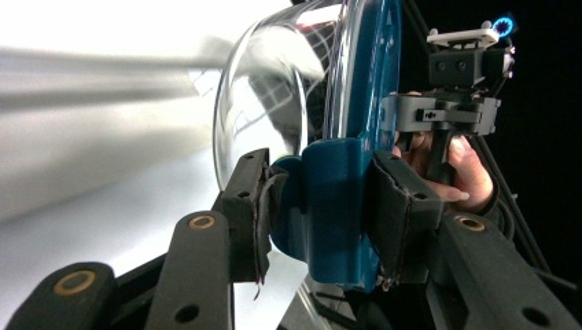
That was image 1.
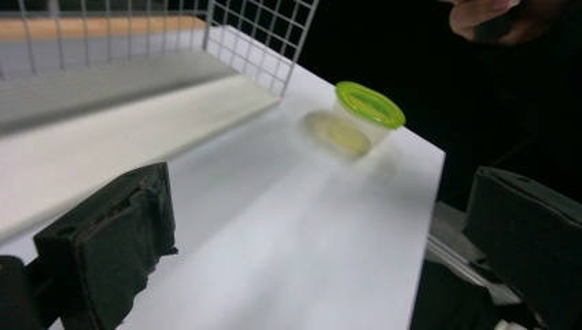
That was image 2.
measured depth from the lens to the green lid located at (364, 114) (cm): 37.3
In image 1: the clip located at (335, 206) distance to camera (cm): 9.6
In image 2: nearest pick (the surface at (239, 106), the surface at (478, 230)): surface at (478, 230)
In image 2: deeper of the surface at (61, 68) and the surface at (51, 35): surface at (51, 35)
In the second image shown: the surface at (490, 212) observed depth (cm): 7.9
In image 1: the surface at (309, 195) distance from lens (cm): 9.8
